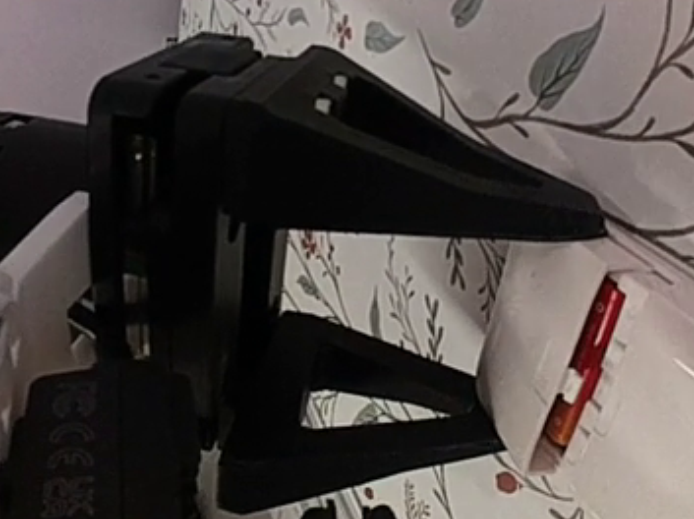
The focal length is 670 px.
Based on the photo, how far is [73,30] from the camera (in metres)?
0.61

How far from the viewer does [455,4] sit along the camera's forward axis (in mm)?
194

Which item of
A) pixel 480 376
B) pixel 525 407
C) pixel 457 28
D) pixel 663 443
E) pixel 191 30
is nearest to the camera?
pixel 663 443

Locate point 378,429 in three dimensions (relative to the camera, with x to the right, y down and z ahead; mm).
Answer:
(8, 41, 159)

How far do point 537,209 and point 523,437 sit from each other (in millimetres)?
55

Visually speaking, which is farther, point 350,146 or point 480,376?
point 480,376

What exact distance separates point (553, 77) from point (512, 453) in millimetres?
93

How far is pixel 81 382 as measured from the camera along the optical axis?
0.09m

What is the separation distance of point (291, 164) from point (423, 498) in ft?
0.54

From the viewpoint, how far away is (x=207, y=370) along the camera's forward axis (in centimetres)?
13.4

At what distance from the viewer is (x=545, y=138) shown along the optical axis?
16.4 centimetres

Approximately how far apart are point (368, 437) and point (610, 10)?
11.4 cm

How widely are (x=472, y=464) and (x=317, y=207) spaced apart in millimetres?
123

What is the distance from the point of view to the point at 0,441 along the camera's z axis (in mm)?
79

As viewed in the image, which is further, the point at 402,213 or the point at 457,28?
the point at 457,28

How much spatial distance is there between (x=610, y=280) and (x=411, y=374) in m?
0.07

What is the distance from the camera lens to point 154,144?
11.5 cm

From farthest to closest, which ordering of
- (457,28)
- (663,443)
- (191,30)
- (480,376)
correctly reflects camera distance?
(191,30) > (457,28) > (480,376) > (663,443)

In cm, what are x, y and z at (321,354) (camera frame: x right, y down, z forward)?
(-0.7, 2.7, 18.7)

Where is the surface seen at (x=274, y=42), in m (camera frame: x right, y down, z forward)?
(-0.040, -0.118, 0.353)

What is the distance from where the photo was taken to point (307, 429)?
15.7 cm

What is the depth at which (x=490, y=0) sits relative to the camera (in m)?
0.18

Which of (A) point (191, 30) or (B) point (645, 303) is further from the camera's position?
(A) point (191, 30)
